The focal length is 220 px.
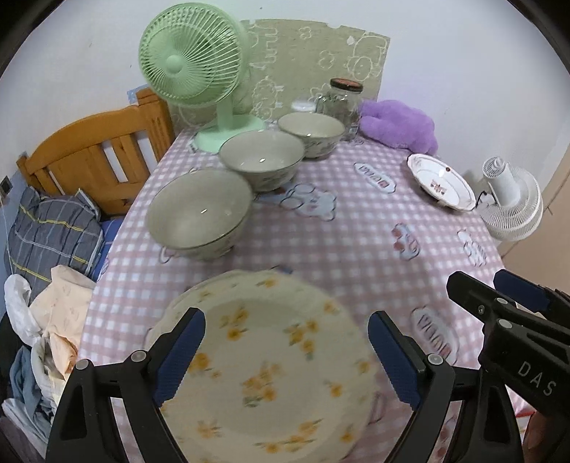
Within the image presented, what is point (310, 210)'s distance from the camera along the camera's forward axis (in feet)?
1.085

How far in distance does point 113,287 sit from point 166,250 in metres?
0.099

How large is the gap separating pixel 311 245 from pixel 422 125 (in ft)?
1.455

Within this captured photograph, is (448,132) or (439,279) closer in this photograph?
(439,279)

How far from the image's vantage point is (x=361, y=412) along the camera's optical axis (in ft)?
0.431

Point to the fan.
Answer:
[190, 57]

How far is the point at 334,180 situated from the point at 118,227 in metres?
0.774

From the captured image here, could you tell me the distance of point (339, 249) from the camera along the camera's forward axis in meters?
0.287

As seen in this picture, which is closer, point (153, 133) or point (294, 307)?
point (294, 307)

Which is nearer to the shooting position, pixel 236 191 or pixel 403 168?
pixel 236 191

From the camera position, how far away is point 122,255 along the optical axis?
26.8cm

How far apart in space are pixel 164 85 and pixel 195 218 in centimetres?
25.3

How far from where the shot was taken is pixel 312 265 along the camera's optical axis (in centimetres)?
27.1

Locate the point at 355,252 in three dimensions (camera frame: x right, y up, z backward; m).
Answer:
(0.093, -0.028, -0.286)

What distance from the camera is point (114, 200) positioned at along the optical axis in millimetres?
709

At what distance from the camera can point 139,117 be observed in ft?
1.519

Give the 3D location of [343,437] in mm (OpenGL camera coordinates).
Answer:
(48, -164, -118)

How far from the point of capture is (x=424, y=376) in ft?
0.186
